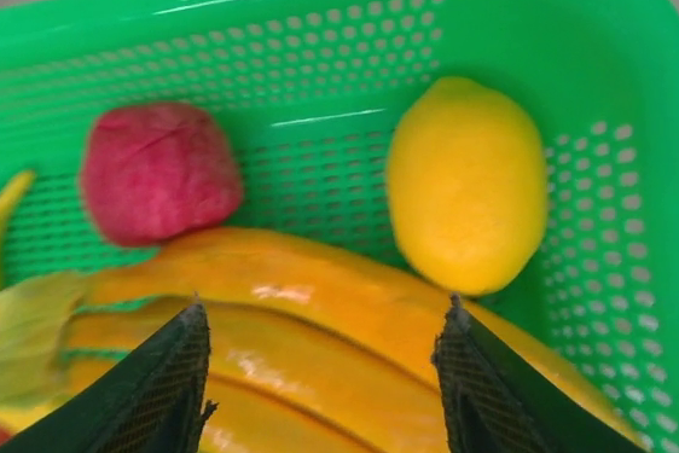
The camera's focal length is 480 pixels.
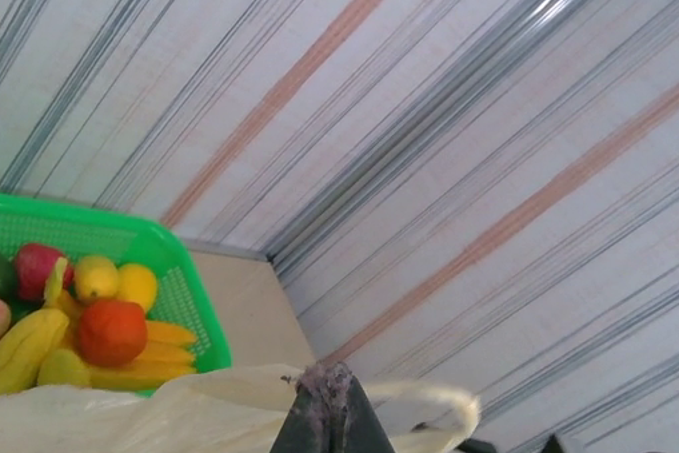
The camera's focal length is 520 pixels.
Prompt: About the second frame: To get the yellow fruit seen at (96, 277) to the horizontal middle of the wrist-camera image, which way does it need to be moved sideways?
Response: Right

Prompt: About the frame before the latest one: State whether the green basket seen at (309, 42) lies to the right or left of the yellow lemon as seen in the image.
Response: Left

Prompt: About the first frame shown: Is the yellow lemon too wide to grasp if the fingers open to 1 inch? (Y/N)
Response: Y

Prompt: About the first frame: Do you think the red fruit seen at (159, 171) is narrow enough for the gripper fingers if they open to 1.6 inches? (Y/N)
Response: N

